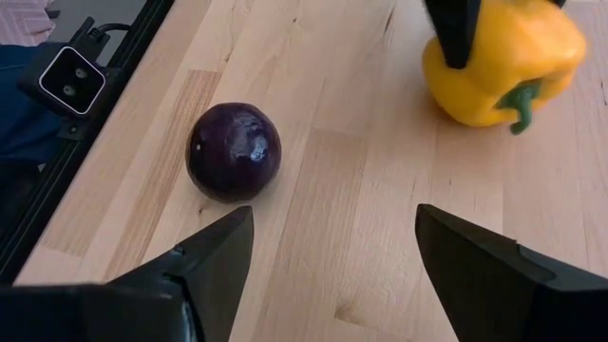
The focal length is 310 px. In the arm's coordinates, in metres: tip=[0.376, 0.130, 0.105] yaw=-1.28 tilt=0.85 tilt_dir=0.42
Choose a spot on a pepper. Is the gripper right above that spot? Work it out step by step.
Pepper: at (503, 56)
Where the gripper would land: (340, 273)
Offset right in the picture ≈ 0.099 m
Offset up in the picture ≈ 0.103 m
Picture right, in the arm's axes = (cos(yaw), sin(yaw)) = (cos(-1.28), sin(-1.28)) = (0.287, -0.958)
Picture up, in the arm's axes = (-sin(yaw), cos(yaw)) = (0.958, 0.287)
Move = offset right × picture right + offset up × picture up = 0.099 × (0.287, -0.958) + 0.103 × (0.958, 0.287) = (0.127, -0.065) m
Goal = tip + move = (0.376, 0.130) + (0.127, -0.065) = (0.503, 0.065) m
Distance to move = √(0.127² + (-0.065)²) = 0.143 m
Lined up (within 0.02 m)? 0.143 ≥ 0.02, so no
